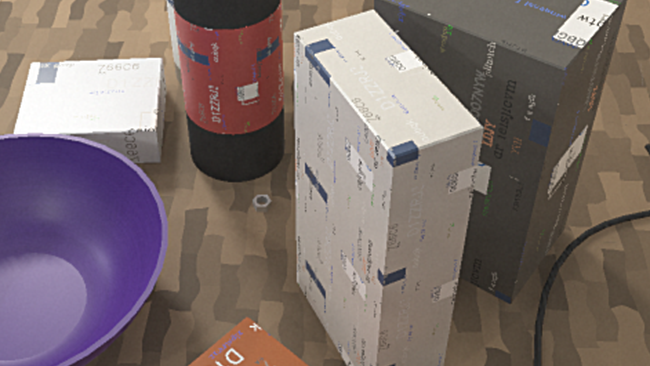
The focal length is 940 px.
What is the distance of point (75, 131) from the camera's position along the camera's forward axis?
0.563m

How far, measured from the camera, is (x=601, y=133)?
0.609 m

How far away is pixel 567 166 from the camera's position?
48.5 cm

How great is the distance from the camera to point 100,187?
0.525 metres

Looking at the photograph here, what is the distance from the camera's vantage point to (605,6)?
1.414 feet

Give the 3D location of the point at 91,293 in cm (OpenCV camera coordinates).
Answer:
(-12.7, 6.0, 50.7)

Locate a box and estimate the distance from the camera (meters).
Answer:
(380,200), 0.372 meters

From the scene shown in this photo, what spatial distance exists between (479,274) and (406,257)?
130 mm

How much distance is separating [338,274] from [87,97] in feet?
0.753

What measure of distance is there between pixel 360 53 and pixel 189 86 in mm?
171

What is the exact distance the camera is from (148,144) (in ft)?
1.880

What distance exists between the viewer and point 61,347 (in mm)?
482

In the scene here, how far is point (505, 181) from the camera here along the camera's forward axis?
0.459 metres

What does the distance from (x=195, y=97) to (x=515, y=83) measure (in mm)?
196

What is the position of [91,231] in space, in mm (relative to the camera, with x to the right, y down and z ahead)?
(-132, 28, 527)
